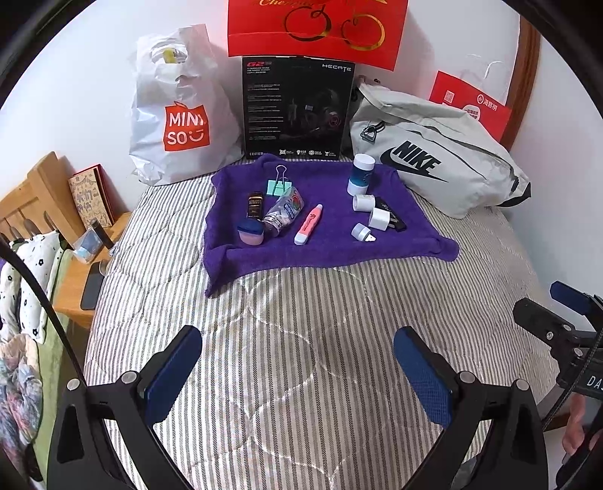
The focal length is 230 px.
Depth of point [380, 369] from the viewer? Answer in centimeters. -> I'd estimate 22.7 centimeters.
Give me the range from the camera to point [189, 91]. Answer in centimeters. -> It's about 24.6 centimeters away.
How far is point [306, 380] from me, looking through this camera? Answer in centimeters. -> It's 22.0 centimeters away.
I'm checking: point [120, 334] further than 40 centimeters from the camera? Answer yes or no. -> No
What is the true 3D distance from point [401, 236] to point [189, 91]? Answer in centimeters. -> Looks like 40.2 centimeters.
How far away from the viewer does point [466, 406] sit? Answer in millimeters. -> 49 millimeters, roughly.
